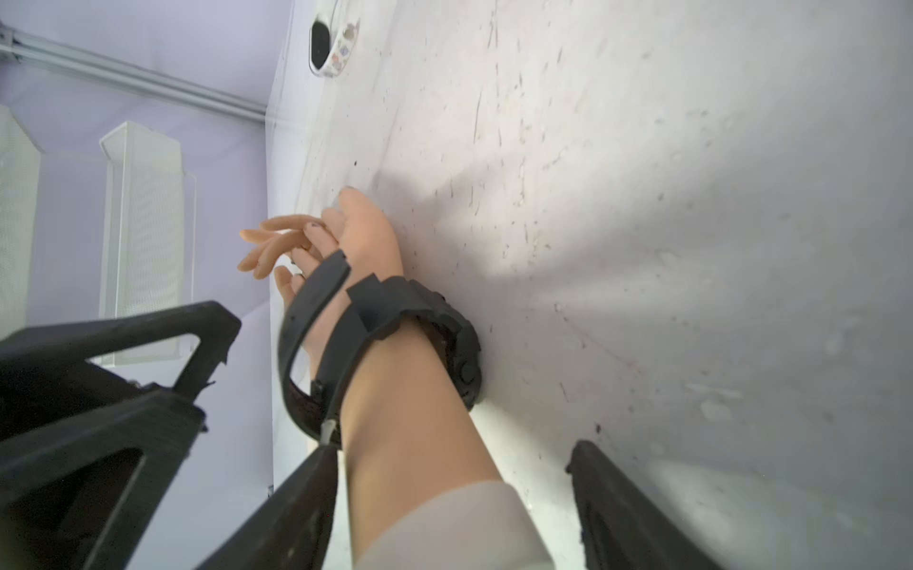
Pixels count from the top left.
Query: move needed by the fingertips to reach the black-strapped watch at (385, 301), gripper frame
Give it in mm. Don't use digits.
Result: Left by twenty-seven millimetres, then up by twenty-three millimetres, then forward by forty-eight millimetres
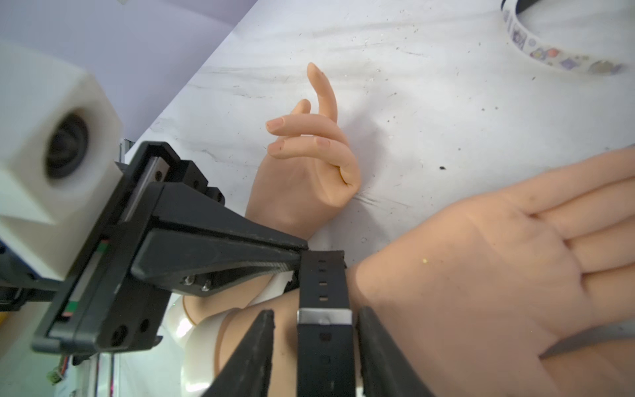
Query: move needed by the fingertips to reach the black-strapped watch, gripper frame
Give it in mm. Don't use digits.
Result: Right by four millimetres, then up by ten millimetres, then back by four millimetres
